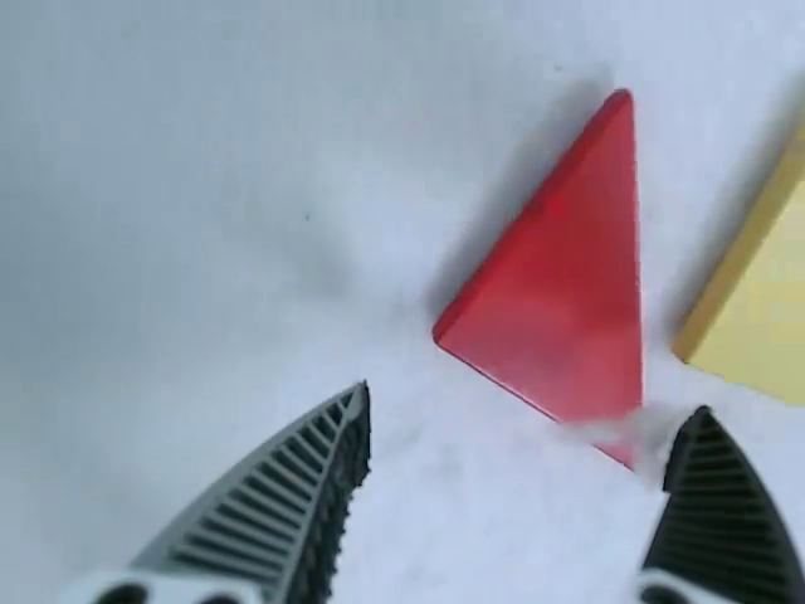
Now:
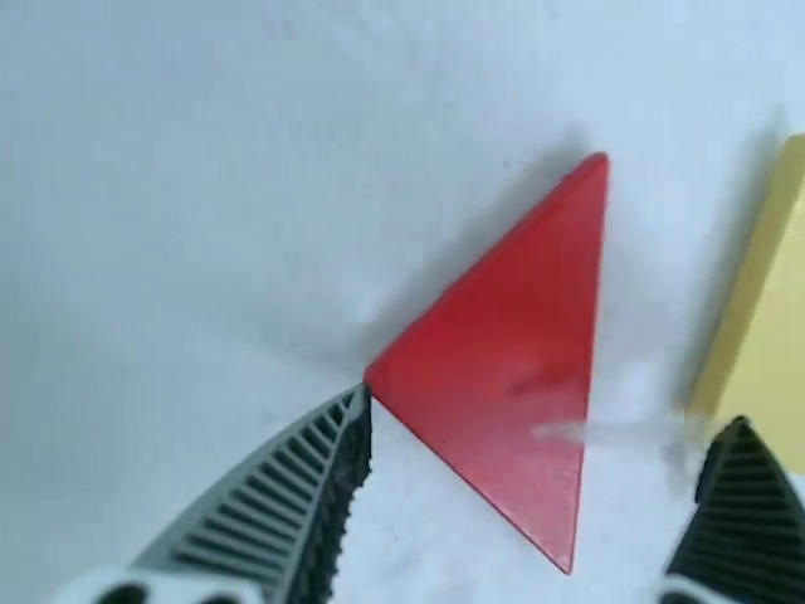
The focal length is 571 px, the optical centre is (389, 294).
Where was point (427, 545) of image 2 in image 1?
[425, 430]
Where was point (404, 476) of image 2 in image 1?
[415, 364]
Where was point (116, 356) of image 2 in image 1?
[161, 216]
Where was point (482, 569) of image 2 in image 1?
[472, 457]
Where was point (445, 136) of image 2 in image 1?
[507, 37]
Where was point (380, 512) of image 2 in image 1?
[388, 395]
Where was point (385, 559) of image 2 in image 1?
[386, 438]
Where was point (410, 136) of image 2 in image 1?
[473, 33]
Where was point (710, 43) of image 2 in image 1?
out of view
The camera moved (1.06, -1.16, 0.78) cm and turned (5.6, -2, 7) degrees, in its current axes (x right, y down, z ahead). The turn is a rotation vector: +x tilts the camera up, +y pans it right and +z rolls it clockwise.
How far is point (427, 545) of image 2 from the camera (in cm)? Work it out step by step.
Same point in image 1: (425, 430)
Lens distortion: small
Without the rotation = (425, 430) rotated by (-5.6, 2, -7) degrees = (467, 484)
Parallax in y = 484 - 545 = -61 px
Pixels from centre = 484 - 294 = 190 px
Depth = (focal length * move down - pixels from centre * move ahead) / parallax = (571 * (-1.16) - 190 * 0.78) / (-61) = (-662.36 - 148.2) / (-61) = -810.56 / (-61) = 13.3 cm
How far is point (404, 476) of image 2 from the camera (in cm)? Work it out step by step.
Same point in image 1: (415, 364)
Lens distortion: small
Without the rotation = (415, 364) rotated by (-5.6, 2, -7) degrees = (448, 417)
Parallax in y = 417 - 476 = -59 px
Pixels from centre = 417 - 294 = 123 px
Depth = (focal length * move down - pixels from centre * move ahead) / parallax = (571 * (-1.16) - 123 * 0.78) / (-59) = (-662.36 - 95.94) / (-59) = -758.3 / (-59) = 12.9 cm
